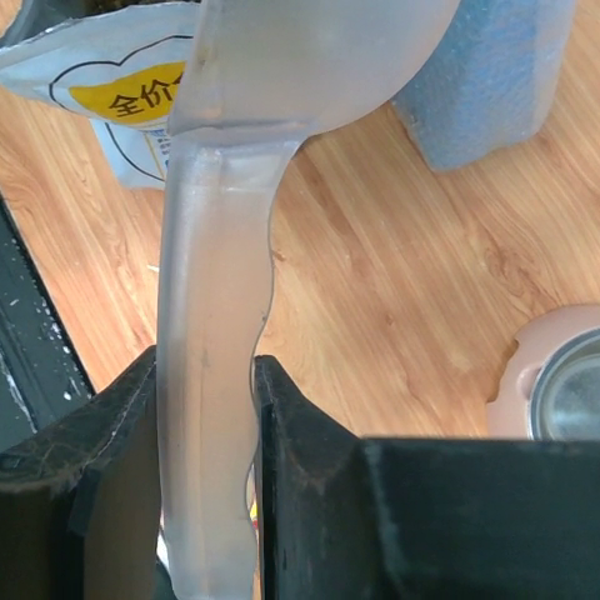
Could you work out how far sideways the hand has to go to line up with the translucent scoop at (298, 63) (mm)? 20 right
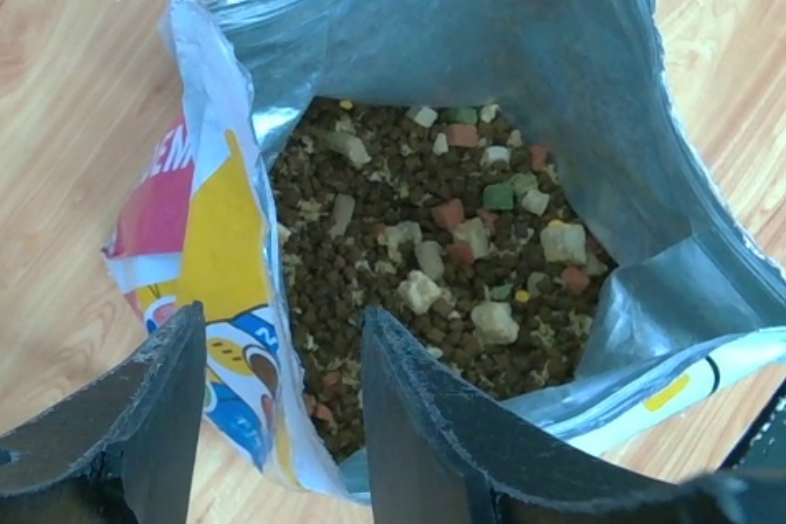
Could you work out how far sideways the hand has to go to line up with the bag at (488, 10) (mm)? 79 right
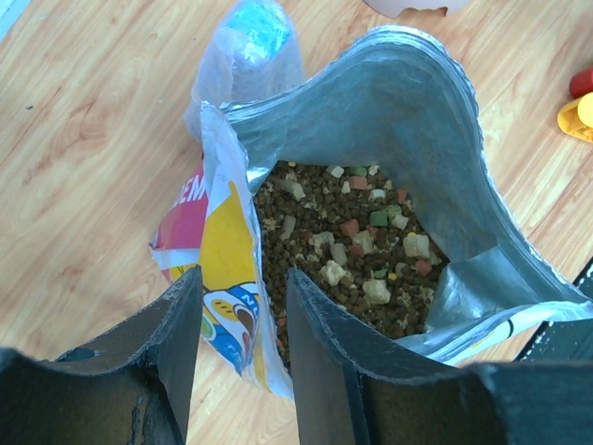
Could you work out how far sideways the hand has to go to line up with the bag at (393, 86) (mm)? 89 right
